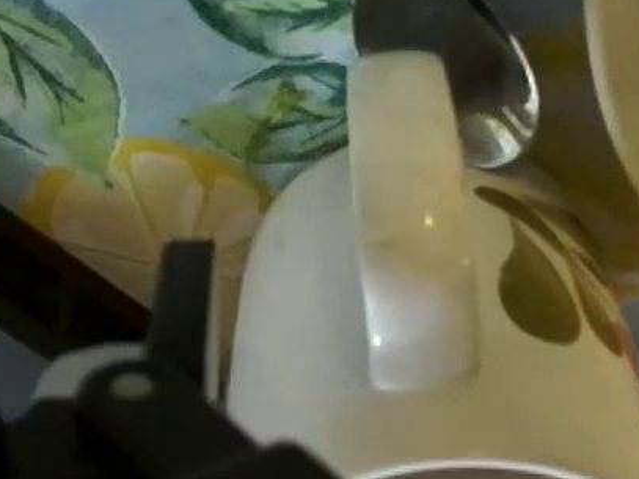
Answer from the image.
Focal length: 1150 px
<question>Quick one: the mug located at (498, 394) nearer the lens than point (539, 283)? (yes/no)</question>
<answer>yes</answer>
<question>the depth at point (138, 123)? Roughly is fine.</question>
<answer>I'd estimate 0.25 meters.</answer>
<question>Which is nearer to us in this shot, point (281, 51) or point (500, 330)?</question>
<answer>point (500, 330)</answer>
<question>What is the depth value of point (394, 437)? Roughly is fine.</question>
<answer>The camera is 0.17 meters from point (394, 437).</answer>
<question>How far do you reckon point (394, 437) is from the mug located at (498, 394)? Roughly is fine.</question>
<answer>Approximately 0.02 meters.</answer>
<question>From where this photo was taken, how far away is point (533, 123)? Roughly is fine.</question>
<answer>About 0.23 meters from the camera.</answer>
